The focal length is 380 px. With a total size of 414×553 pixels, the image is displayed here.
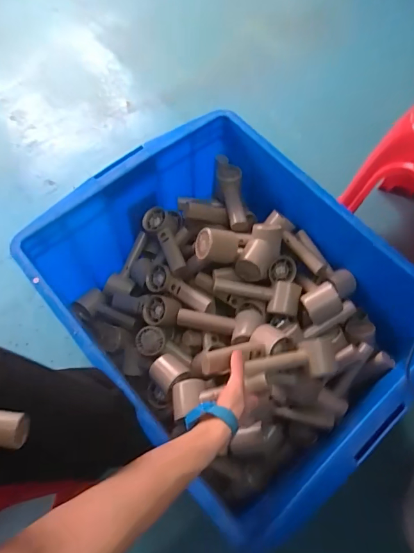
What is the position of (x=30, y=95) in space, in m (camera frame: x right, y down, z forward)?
(-0.533, -0.545, 1.212)

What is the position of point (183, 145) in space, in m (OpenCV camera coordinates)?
(-0.044, -0.248, 0.753)

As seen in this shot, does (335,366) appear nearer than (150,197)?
Yes

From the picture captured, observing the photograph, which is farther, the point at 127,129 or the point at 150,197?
the point at 127,129

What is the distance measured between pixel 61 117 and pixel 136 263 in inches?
24.68

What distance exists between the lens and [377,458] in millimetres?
845

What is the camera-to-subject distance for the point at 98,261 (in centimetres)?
85.4

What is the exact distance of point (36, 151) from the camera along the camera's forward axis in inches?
45.08

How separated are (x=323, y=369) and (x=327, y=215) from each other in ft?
0.919

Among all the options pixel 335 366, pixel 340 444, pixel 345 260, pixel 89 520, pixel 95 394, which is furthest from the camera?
pixel 345 260

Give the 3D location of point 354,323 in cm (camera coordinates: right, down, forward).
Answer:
(28.7, 9.2, 73.2)

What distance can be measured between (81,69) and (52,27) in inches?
7.15

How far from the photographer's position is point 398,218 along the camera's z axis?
1.064 meters

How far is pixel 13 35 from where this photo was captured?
1.404m

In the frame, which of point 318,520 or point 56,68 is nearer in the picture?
point 318,520

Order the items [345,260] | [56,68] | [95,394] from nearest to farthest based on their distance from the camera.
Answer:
[95,394] → [345,260] → [56,68]

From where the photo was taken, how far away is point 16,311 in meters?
0.939

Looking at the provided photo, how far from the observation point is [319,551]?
0.744 metres

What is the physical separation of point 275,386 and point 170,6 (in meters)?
1.558

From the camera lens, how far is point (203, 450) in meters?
0.413

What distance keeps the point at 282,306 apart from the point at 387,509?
513mm

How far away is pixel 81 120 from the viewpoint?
3.873 ft

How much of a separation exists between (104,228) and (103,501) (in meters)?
0.594
